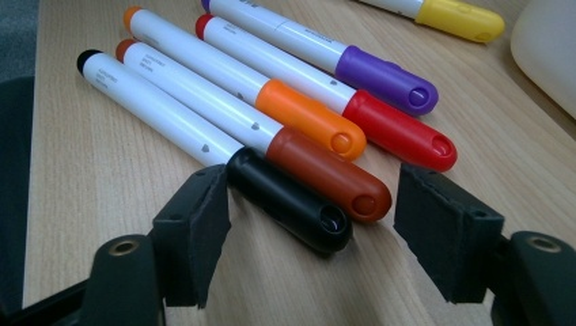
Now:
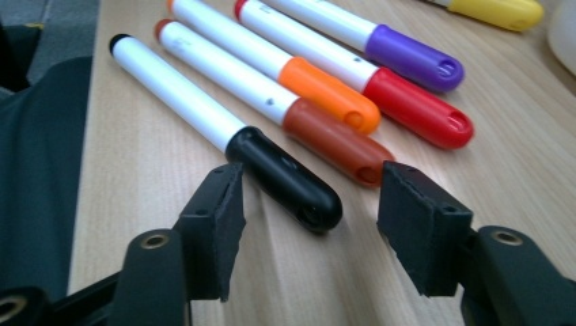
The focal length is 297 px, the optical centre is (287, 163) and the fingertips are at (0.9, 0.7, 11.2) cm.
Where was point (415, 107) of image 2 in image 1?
[397, 133]
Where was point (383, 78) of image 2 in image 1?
[363, 102]
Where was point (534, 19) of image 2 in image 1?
[497, 31]
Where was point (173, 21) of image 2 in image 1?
[136, 41]
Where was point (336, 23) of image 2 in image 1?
[305, 45]
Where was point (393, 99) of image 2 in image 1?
[374, 125]
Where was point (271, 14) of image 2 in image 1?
[237, 34]
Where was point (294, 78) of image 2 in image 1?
[273, 102]
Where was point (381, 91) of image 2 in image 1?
[361, 116]
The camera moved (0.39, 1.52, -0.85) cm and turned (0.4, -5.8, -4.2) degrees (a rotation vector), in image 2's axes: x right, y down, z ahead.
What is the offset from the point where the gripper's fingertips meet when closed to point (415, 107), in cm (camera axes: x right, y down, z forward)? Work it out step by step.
Match in image 1: (397, 133)
Lens distortion: small
With the camera's turn undone = (397, 133) rotated by (-0.4, 5.8, 4.2) degrees = (434, 143)
Parallax in y = 143 - 107 = 36 px
Pixels from centre = 143 - 163 = -20 px
Depth = (focal length * move down - pixels from centre * move ahead) / parallax = (297 * 1.52 - (-20) * (-0.85)) / 36 = (451.44 - 17) / 36 = 434.44 / 36 = 12.1 cm
Right of the camera = (x - centre x) * depth / focal length = (415 - 287) * 12.1 / 297 = 5.2 cm
Down from the camera = (y - centre y) * depth / focal length = (107 - 163) * 12.1 / 297 = -2.3 cm
Offset = (right, down, depth) - fingertips = (5.2, -2.3, 12.1) - (0.9, 0.7, 11.2) = (4.3, -3.0, 0.9) cm
Would closing now pinch that exact spot? no
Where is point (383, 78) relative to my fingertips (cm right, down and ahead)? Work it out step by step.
Match in image 1: (363, 102)
Lens distortion: small
With the camera's turn undone = (363, 102) rotated by (-0.4, 5.8, 4.2) degrees = (400, 109)
Parallax in y = 109 - 78 = 31 px
Pixels from centre = 109 - 163 = -54 px
Depth = (focal length * move down - pixels from centre * move ahead) / parallax = (297 * 1.52 - (-54) * (-0.85)) / 31 = (451.44 - 45.9) / 31 = 405.54 / 31 = 13.1 cm
Right of the camera = (x - centre x) * depth / focal length = (383 - 287) * 13.1 / 297 = 4.2 cm
Down from the camera = (y - centre y) * depth / focal length = (78 - 163) * 13.1 / 297 = -3.7 cm
Offset = (right, down, depth) - fingertips = (4.2, -3.7, 13.1) - (0.9, 0.7, 11.2) = (3.3, -4.4, 1.9) cm
Would closing now pinch that exact spot? no
